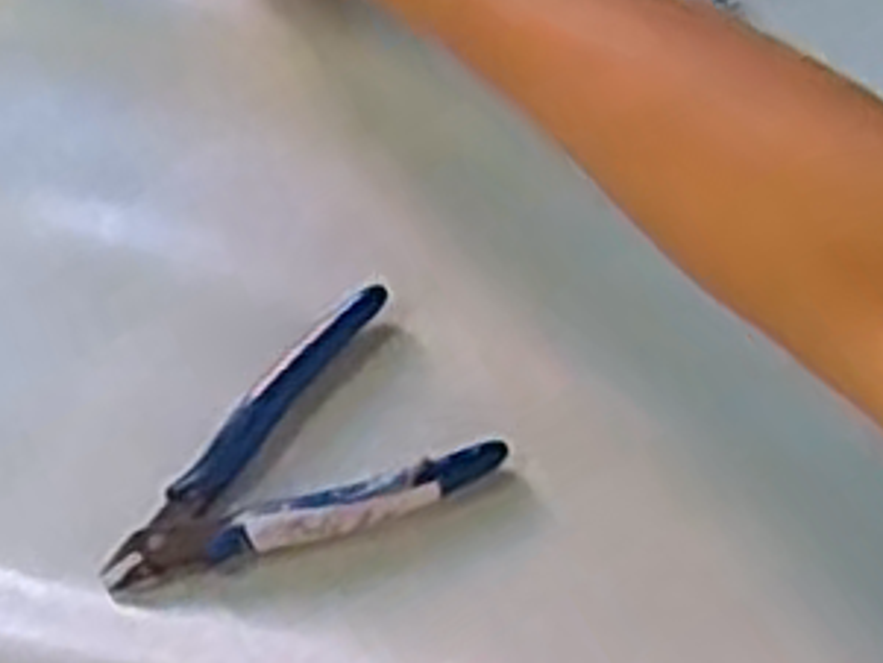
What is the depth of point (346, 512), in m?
0.481
